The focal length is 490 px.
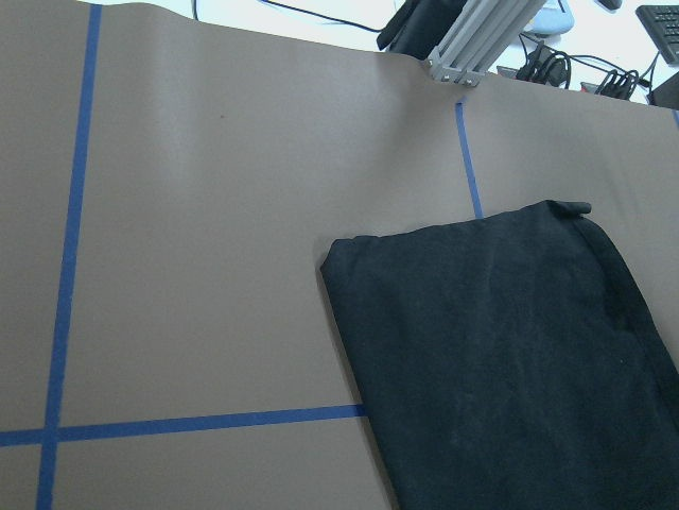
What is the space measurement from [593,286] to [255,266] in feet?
1.229

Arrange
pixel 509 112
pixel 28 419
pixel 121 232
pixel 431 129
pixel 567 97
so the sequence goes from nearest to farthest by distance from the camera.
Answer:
pixel 28 419
pixel 121 232
pixel 431 129
pixel 509 112
pixel 567 97

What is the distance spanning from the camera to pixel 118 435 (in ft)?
1.168

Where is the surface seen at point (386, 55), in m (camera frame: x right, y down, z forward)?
(0.055, -0.240, 0.586)

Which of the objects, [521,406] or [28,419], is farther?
[521,406]

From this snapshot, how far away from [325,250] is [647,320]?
0.376m

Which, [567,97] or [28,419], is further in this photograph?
[567,97]

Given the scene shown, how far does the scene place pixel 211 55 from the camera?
503mm

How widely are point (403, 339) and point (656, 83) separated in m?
0.821

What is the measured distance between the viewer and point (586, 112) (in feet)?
2.212

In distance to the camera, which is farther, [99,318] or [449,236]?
[449,236]

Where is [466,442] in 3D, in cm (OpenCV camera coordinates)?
(11.0, 16.1, 43.1)

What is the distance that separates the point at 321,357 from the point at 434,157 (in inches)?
10.43

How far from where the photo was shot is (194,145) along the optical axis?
0.460 m

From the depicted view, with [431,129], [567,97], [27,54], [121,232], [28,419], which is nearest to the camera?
[28,419]

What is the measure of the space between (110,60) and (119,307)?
9.49 inches

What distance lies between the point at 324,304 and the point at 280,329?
0.047 metres

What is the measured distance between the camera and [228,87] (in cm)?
49.6

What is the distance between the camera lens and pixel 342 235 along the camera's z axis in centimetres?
47.8

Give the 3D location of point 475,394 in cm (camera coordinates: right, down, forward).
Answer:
(12.4, 12.5, 45.0)

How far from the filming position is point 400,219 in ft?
1.665

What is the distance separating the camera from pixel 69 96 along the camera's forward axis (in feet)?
1.434

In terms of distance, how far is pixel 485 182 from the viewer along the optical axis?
56.6 centimetres
